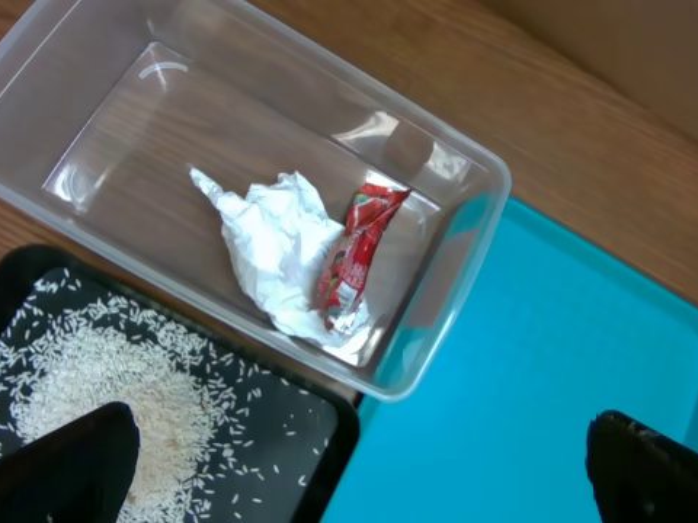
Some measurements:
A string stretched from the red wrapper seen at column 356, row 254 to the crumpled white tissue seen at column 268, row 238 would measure 6.6 cm.
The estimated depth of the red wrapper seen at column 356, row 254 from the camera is 35.6 cm.
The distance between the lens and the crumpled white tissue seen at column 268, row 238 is 34.4 cm.
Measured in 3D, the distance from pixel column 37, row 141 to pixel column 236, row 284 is 17.0 cm.
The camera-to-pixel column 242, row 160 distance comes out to 39.5 cm.
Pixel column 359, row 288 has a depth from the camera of 36.1 cm.
